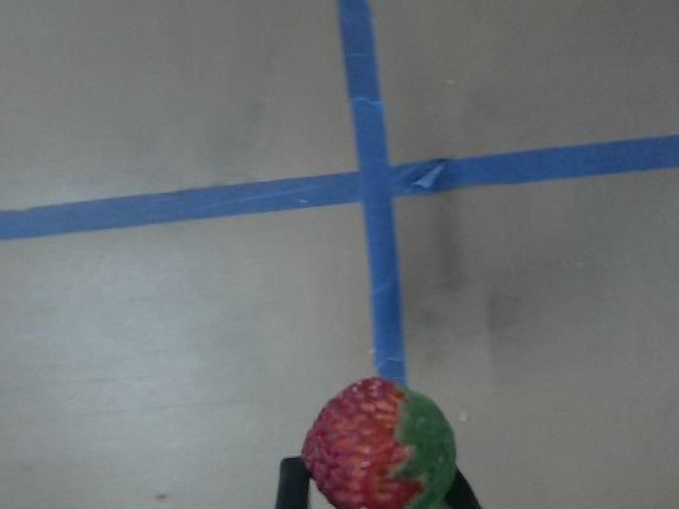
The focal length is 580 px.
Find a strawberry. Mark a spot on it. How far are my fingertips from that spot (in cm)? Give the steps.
Where the fingertips would meet: pixel (368, 494), depth ≈ 16.0 cm
Strawberry: pixel (379, 447), depth ≈ 12.2 cm
Forward = object depth - fingertip depth = 12.2 - 16.0 = -3.8 cm
Right of the fingertips ≈ -0.1 cm
Down from the fingertips ≈ -2.4 cm
Straight-line distance = √(forward² + right² + down²) = √((-3.8)² + (-0.1)² + (-2.4)²) = 4.5 cm
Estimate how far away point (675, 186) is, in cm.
18.3
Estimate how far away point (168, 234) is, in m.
0.194
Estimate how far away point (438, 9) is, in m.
0.172
